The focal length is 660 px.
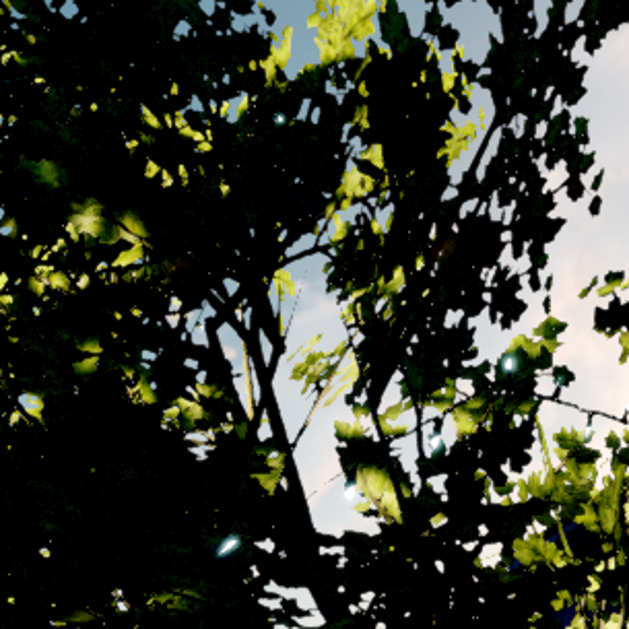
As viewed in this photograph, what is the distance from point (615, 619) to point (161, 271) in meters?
4.52

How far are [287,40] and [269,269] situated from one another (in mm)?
1995

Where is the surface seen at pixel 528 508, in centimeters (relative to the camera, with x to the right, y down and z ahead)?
(80, 70, 251)

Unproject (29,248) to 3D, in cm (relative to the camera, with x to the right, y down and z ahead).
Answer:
(-200, -49, 467)

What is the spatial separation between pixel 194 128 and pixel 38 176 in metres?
2.50

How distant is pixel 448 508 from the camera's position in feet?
8.35

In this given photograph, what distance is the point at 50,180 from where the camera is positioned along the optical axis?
299 centimetres

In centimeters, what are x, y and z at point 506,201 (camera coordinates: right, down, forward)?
(89, -54, 301)

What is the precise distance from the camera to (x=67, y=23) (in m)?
3.10

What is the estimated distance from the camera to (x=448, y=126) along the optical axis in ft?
23.9

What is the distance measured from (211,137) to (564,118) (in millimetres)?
3206

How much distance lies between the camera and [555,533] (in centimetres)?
4100

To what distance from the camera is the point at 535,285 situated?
152 inches

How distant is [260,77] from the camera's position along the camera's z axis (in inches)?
151

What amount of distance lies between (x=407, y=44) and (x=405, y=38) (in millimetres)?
25

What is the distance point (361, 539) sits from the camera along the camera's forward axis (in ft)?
8.92

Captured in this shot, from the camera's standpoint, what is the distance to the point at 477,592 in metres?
2.92
